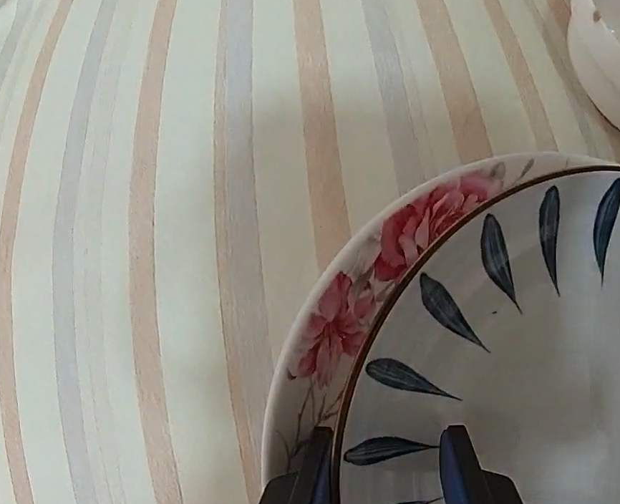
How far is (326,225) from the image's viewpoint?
16.7 cm

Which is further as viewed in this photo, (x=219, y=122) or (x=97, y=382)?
(x=219, y=122)

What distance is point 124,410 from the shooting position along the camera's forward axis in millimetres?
153

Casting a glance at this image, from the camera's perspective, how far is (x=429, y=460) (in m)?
0.118

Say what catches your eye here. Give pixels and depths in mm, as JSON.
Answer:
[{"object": "striped counter", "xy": [132, 193], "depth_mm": 178}]

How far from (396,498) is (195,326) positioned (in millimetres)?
95

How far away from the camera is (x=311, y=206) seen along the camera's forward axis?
170 millimetres

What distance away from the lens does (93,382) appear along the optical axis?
15.7cm

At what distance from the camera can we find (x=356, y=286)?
12.1 cm

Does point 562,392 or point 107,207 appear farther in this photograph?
point 107,207

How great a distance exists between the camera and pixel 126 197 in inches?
7.02

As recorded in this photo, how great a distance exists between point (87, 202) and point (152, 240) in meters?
0.042

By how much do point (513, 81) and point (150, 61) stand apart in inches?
6.99

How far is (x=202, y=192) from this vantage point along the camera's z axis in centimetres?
17.5

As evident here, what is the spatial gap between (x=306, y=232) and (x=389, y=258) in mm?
51

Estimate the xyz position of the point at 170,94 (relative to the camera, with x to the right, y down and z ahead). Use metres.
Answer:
(-0.068, -0.076, 0.192)

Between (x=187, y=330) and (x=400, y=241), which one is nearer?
(x=400, y=241)

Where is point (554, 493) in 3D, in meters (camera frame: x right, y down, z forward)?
(0.085, 0.084, 0.119)
